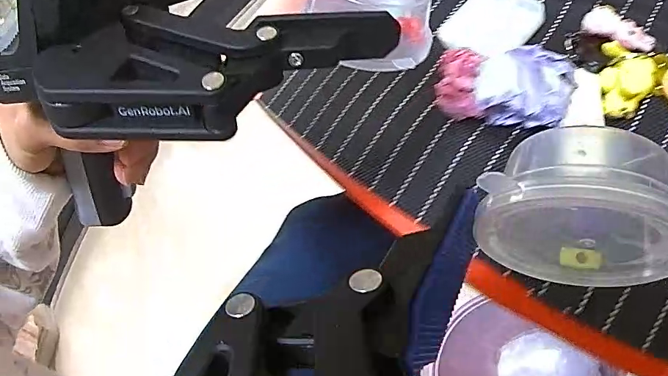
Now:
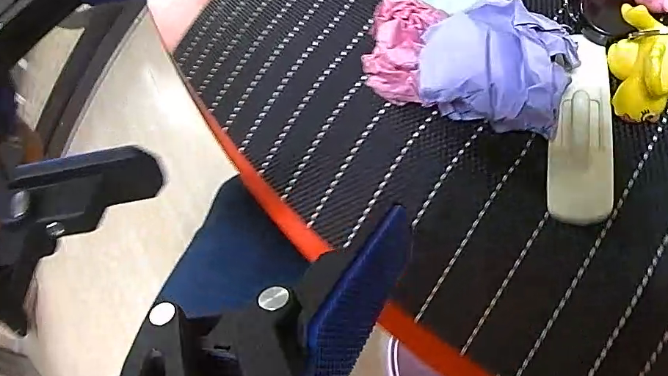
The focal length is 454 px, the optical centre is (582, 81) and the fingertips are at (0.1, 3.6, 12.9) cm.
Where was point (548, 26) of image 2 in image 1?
[558, 58]
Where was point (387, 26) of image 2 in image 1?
[451, 65]
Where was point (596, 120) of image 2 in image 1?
[591, 117]
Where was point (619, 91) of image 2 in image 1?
[606, 98]
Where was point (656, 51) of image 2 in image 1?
[626, 69]
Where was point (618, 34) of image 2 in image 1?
[604, 64]
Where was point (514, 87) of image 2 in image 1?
[538, 93]
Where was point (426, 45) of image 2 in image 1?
[478, 76]
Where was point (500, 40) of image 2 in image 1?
[528, 67]
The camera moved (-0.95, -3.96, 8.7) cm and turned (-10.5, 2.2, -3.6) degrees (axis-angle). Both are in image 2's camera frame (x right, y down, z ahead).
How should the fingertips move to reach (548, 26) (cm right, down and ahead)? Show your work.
Match in image 1: (558, 58)
Lens distortion: small
Without the rotation = (558, 58) rotated by (10.5, -2.2, 3.6) degrees = (544, -29)
Parallax in y = -29 - 26 = -55 px
Pixels from centre = -29 - 81 = -110 px
Depth = (focal length * move down - pixels from centre * move ahead) / parallax = (454 * (-3.96) - (-110) * 8.7) / (-55) = (-1797.84 - (-957)) / (-55) = -840.84 / (-55) = 15.3 cm
Right of the camera = (x - centre x) * depth / focal length = (548 - 582) * 15.3 / 454 = -1.1 cm
Down from the camera = (y - centre y) * depth / focal length = (26 - 81) * 15.3 / 454 = -1.9 cm
Offset = (right, down, depth) - fingertips = (-1.1, -1.9, 15.3) - (0.1, 3.6, 12.9) = (-1.2, -5.5, 2.4) cm
Between the fingers? no
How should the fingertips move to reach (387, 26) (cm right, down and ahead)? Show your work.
Match in image 1: (451, 65)
Lens distortion: large, but it mostly cancels out here
Without the rotation = (451, 65) rotated by (10.5, -2.2, 3.6) degrees = (432, -30)
Parallax in y = -30 - 26 = -56 px
Pixels from centre = -30 - 81 = -111 px
Depth = (focal length * move down - pixels from centre * move ahead) / parallax = (454 * (-3.96) - (-111) * 8.7) / (-56) = (-1797.84 - (-965.7)) / (-56) = -832.14 / (-56) = 14.9 cm
Right of the camera ~ -6.9 cm
Down from the camera ~ -1.9 cm
Offset = (right, down, depth) - fingertips = (-6.9, -1.9, 14.9) - (0.1, 3.6, 12.9) = (-7.0, -5.5, 2.0) cm
Between the fingers? no
